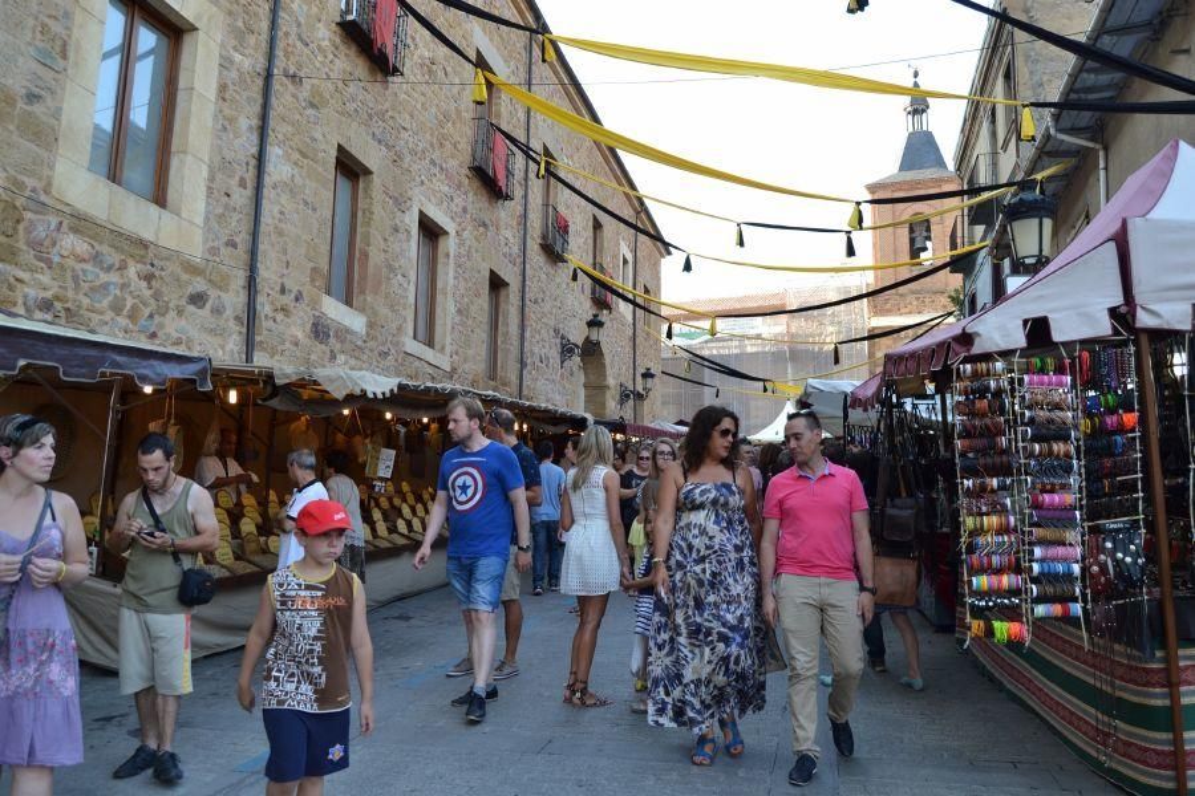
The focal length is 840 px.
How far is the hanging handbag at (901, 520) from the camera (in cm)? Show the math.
Edges: (899, 498), (899, 542)
True size ≈ 28.8 cm
Size in pixels = 542 − 498 = 44 px
Depth = focal length × true size ÷ size in pixels = 840 × 28.8 ÷ 44 = 549.8 cm
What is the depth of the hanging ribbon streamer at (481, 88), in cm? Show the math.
Edges: (479, 68), (479, 105)
True size ≈ 30.6 cm
Size in pixels = 105 − 68 = 37 px
Depth = focal length × true size ÷ size in pixels = 840 × 30.6 ÷ 37 = 694.7 cm
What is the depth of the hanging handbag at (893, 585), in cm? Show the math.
Edges: (896, 557), (896, 608)
True size ≈ 32.5 cm
Size in pixels = 608 − 557 = 51 px
Depth = focal length × true size ÷ size in pixels = 840 × 32.5 ÷ 51 = 535.3 cm
